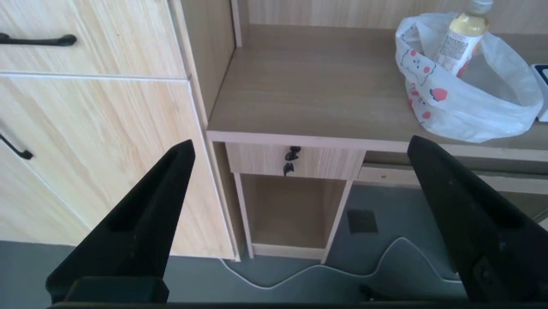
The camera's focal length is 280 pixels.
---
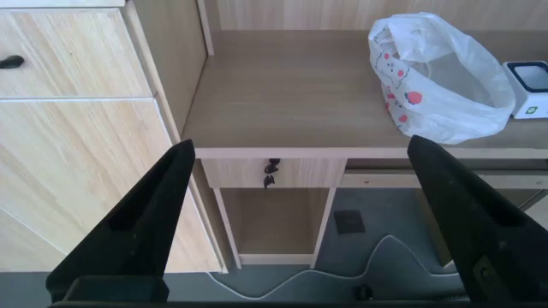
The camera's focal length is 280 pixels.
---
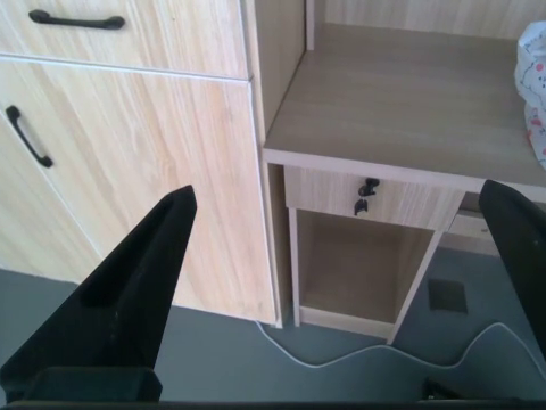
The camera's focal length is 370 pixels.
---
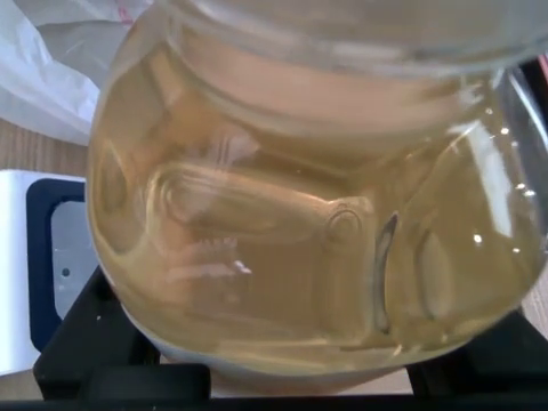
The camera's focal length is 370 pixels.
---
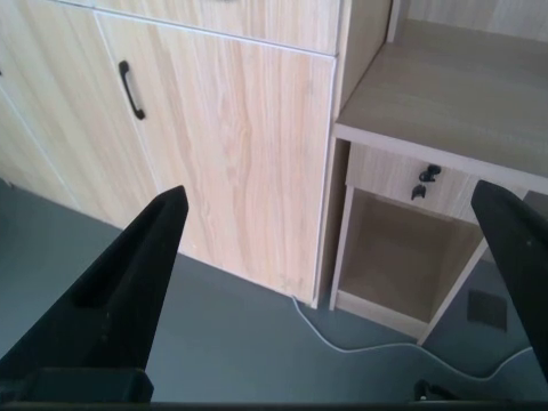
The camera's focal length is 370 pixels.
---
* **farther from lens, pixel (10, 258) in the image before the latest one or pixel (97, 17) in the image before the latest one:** pixel (97, 17) in the image before the latest one
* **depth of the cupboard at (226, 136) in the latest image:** 74.1 centimetres
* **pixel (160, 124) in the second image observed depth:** 46.6 centimetres
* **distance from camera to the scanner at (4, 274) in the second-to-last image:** 15.1 centimetres
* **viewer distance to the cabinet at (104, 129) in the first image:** 54.9 centimetres
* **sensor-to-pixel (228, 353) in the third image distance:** 105.5 centimetres
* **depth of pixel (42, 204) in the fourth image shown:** 16.9 centimetres
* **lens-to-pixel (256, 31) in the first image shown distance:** 78.6 centimetres
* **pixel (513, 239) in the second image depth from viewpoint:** 7.6 centimetres
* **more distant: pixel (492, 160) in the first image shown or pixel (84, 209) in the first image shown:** pixel (84, 209) in the first image shown
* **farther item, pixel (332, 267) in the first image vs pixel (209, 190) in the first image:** pixel (332, 267) in the first image
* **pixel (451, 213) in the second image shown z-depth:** 9.9 centimetres
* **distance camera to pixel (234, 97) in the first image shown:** 60.4 centimetres
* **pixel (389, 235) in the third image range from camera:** 112.9 centimetres
